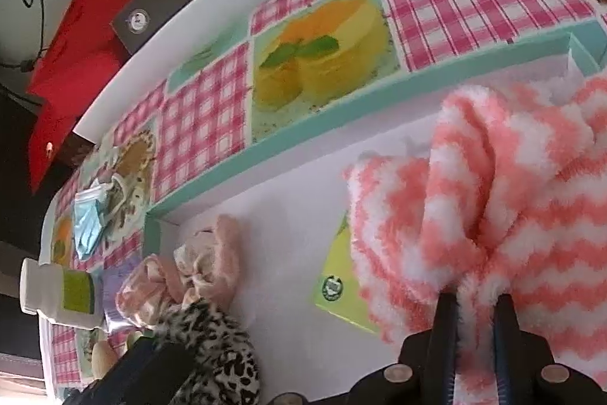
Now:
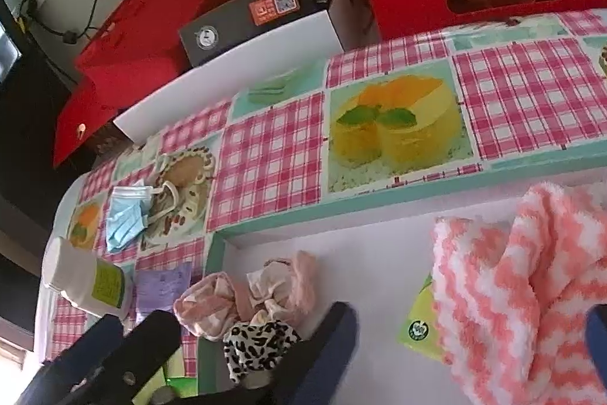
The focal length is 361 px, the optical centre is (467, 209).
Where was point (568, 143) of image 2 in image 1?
[515, 36]
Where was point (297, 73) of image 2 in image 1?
[226, 31]
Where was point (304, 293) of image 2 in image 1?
[224, 262]
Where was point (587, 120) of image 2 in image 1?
[539, 9]
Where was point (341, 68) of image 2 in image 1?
[265, 13]
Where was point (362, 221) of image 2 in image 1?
[281, 168]
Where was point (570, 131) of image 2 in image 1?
[518, 23]
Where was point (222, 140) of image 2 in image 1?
[160, 117]
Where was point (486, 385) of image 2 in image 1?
hidden
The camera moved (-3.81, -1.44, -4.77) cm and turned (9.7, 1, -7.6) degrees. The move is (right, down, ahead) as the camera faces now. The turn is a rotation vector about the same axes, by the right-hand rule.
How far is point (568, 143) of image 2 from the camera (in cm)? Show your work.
Same point in image 1: (515, 36)
Lens distortion: too large to triangulate
Estimated depth ≈ 25.6 cm
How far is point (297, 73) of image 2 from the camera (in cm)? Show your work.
Same point in image 1: (226, 31)
Lens distortion: too large to triangulate
Estimated depth ≈ 33.1 cm
